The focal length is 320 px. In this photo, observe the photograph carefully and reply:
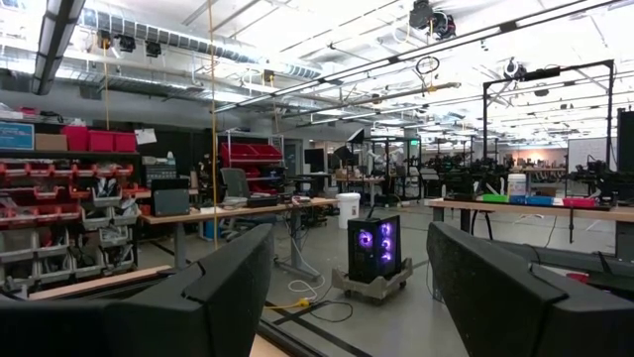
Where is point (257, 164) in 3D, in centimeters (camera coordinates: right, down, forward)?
(-75.6, -19.6, 401.0)

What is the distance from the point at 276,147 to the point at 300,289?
8.202 feet

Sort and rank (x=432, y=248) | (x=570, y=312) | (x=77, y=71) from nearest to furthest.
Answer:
(x=570, y=312), (x=432, y=248), (x=77, y=71)

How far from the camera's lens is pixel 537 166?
12.699 feet

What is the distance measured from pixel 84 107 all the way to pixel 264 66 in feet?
7.485

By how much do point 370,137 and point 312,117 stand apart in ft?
2.969

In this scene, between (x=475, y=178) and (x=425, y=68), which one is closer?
(x=475, y=178)

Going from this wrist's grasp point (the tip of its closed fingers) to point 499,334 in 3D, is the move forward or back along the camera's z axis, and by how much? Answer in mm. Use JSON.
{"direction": "back", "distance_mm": 40}

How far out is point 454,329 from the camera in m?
1.799

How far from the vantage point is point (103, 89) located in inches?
157.03

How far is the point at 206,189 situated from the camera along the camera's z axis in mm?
3336

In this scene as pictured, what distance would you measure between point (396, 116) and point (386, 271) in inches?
115.70

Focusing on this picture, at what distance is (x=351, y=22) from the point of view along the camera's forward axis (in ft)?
10.774

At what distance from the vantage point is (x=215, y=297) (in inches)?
2.43

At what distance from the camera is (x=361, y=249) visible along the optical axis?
2.312m

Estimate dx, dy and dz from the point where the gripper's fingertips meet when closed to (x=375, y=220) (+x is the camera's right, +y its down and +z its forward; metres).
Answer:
(0.404, 0.271, 2.173)

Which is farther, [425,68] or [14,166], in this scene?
[425,68]

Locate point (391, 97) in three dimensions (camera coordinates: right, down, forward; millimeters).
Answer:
(1056, -1170, 4566)

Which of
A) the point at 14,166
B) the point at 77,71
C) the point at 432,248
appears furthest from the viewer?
the point at 77,71

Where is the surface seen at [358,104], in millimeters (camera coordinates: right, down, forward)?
(587, -1089, 4652)

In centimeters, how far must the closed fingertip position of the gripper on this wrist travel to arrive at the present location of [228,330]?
5.3

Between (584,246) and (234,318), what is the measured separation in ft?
12.055

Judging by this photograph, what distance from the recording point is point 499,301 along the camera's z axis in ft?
0.229

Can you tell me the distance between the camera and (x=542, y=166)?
385.1cm

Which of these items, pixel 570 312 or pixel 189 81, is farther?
pixel 189 81

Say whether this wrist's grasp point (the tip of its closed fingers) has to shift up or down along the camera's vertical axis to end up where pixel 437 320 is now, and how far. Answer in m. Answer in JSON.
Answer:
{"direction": "down", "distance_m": 0.825}

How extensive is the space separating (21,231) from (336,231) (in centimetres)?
321.2
